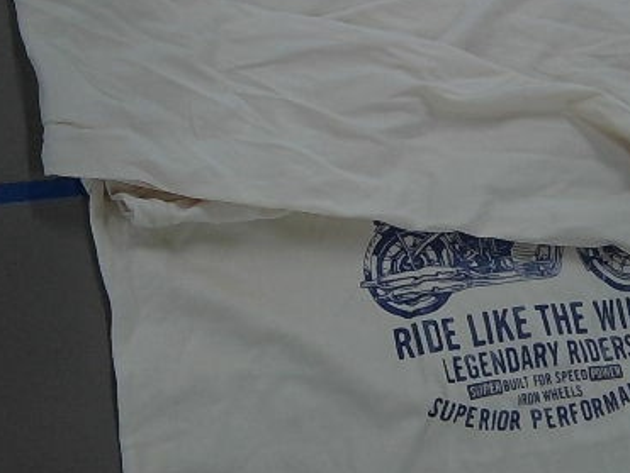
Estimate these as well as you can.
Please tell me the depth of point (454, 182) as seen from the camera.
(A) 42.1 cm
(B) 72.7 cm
(A) 42.1 cm
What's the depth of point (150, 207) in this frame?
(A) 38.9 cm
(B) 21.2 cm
(A) 38.9 cm
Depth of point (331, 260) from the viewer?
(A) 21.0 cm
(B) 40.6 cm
(B) 40.6 cm
